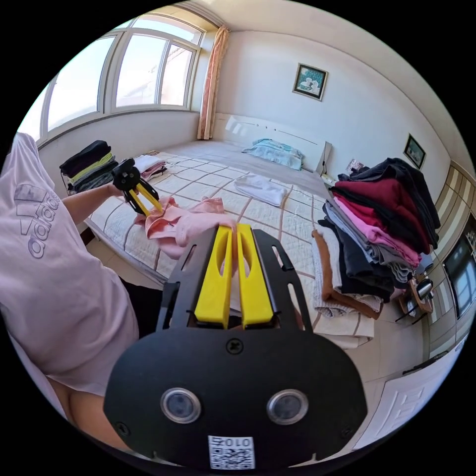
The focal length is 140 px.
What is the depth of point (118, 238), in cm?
51.1
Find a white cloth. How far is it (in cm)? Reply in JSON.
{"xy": [258, 187], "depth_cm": 90.3}
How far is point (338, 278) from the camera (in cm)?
34.7
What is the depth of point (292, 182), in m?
1.251
